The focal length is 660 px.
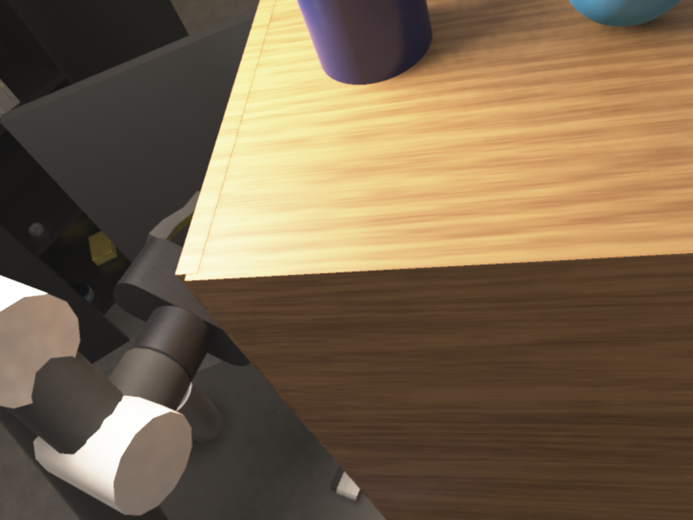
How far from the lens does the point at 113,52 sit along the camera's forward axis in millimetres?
1561

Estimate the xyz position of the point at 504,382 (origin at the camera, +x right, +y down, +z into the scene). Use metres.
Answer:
(0.089, 0.069, 0.368)

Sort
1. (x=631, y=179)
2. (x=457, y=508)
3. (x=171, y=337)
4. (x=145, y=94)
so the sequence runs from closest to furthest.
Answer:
1. (x=631, y=179)
2. (x=171, y=337)
3. (x=457, y=508)
4. (x=145, y=94)

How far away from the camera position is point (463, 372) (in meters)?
0.363

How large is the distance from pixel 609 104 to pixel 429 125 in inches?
3.33

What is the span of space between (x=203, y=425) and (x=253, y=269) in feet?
1.901

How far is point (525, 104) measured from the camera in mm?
320

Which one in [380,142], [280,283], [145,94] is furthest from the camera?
[145,94]

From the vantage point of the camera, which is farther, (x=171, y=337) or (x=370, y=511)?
(x=370, y=511)

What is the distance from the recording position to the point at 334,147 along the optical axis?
33.9cm

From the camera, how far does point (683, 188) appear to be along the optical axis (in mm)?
269

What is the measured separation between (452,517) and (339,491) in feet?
0.580

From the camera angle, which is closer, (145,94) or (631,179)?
(631,179)

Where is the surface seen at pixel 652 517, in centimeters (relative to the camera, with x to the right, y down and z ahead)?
(25.9, 21.8, 55.5)

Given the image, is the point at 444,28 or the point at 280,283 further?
the point at 444,28

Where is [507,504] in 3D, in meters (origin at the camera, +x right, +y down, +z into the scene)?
(0.141, 0.214, 0.573)

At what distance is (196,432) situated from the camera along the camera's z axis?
834mm

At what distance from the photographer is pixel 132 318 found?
1.962 metres

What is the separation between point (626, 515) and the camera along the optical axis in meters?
0.557

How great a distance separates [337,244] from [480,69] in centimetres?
12.6

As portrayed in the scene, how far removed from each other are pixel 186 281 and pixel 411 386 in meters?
0.151

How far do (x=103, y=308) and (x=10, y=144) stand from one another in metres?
0.537

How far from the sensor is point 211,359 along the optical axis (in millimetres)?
1800
